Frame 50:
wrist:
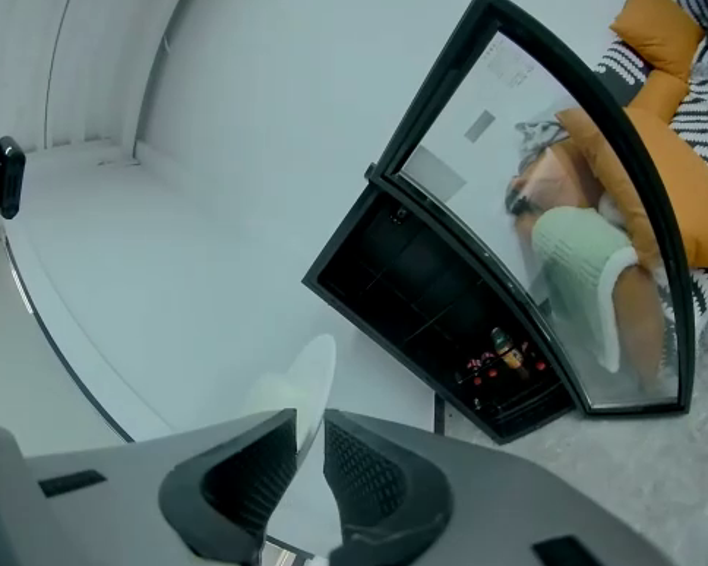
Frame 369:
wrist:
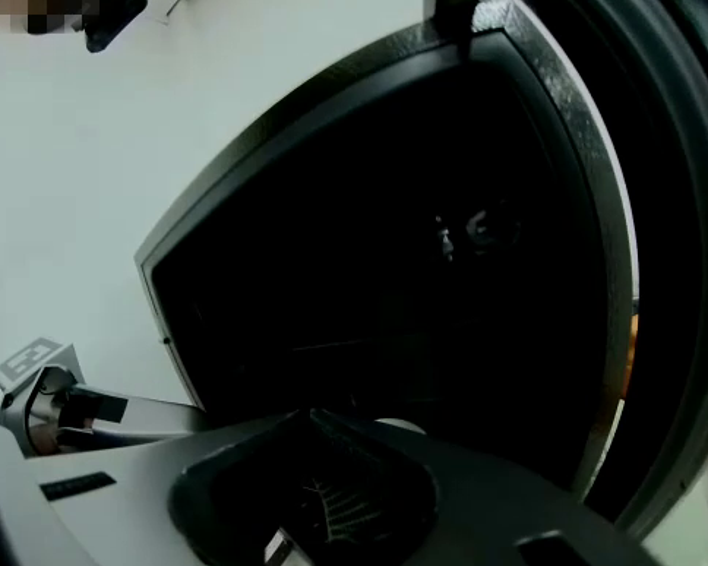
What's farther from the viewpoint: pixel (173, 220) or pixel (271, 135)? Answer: Pixel (173, 220)
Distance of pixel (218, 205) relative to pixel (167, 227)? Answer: 2.9 inches
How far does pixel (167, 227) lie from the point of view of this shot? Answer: 5.9 inches
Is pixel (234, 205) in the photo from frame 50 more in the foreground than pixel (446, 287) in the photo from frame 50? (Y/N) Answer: N
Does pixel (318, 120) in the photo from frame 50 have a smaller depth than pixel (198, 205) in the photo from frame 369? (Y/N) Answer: N
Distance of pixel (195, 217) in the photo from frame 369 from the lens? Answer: 5.3 inches
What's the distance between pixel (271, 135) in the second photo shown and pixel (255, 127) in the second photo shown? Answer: 0.5 inches
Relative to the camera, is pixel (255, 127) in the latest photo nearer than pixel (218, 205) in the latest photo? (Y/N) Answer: Y
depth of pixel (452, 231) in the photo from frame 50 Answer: 17.3 inches
